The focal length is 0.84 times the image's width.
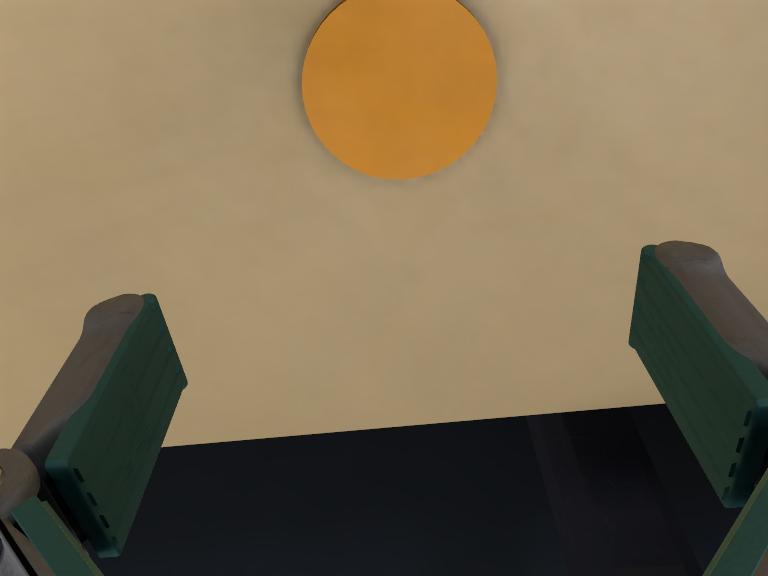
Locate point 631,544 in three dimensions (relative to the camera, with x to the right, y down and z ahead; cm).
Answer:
(19.2, 19.9, 50.4)

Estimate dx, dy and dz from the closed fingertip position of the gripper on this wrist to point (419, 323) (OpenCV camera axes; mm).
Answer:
(15, 13, 206)

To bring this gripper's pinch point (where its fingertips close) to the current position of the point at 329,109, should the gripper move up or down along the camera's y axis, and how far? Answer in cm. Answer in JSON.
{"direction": "up", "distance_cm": 8.0}

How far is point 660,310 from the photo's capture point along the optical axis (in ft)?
0.40

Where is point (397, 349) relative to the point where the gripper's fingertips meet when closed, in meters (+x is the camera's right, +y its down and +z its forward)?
(0.004, 0.028, 0.216)

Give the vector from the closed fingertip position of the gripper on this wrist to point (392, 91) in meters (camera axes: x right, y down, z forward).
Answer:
(0.000, -0.086, 0.131)

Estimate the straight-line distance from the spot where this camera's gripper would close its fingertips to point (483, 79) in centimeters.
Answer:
16.2

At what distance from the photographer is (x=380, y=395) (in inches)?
14.62

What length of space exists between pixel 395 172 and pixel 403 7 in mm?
68

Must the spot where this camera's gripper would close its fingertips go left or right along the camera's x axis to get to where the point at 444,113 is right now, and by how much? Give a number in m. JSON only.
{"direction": "right", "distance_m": 0.022}

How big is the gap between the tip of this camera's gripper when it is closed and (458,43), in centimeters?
16.0

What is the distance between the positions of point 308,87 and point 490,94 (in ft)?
0.25

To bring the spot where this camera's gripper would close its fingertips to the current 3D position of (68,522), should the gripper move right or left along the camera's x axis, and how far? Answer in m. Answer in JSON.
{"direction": "left", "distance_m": 0.054}

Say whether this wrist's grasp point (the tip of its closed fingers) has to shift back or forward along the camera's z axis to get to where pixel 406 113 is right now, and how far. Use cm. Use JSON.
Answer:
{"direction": "forward", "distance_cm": 13.6}

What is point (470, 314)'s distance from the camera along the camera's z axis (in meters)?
0.34

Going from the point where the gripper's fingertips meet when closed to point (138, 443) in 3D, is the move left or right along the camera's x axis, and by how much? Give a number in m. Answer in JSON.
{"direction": "left", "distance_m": 0.048}

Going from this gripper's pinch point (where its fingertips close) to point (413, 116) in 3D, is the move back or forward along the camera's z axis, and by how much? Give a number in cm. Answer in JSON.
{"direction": "forward", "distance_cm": 13.7}

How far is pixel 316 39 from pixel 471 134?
0.246ft

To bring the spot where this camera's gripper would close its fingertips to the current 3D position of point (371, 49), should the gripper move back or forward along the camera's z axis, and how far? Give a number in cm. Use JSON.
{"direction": "forward", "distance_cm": 12.1}

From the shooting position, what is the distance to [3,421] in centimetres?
37.7
